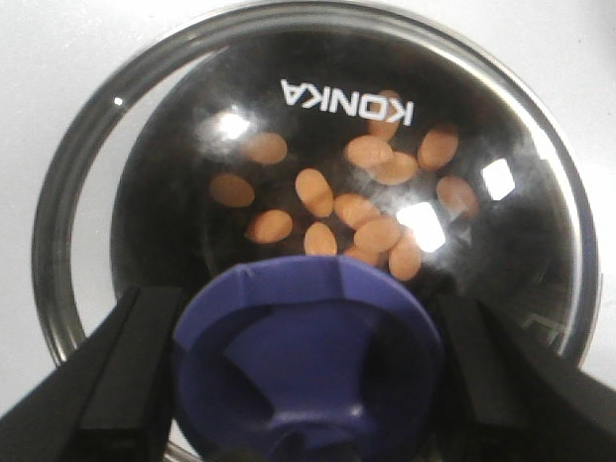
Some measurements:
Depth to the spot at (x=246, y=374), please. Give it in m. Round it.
The spot at (x=246, y=374) sits about 0.09 m away.
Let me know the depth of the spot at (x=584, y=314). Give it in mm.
It's about 188 mm away.
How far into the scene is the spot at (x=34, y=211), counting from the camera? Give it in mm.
The depth is 278 mm.
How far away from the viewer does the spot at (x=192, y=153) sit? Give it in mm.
Maybe 186 mm.
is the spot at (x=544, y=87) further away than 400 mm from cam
no
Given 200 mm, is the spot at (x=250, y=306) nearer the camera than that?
yes
